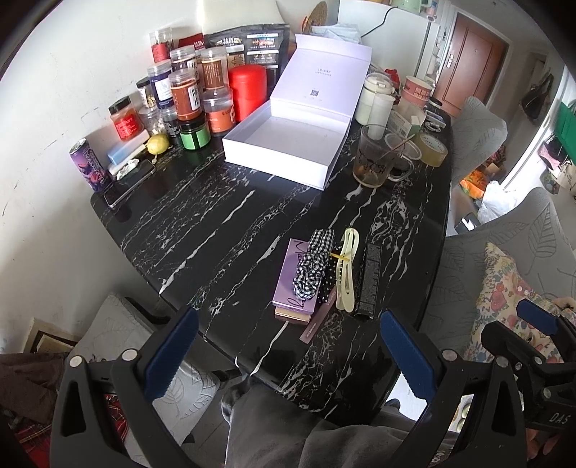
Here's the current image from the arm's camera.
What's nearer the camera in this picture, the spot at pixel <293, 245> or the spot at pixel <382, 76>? The spot at pixel <293, 245>.
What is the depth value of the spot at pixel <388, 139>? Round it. 37 centimetres.
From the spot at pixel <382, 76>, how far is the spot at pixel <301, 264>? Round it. 56 centimetres.
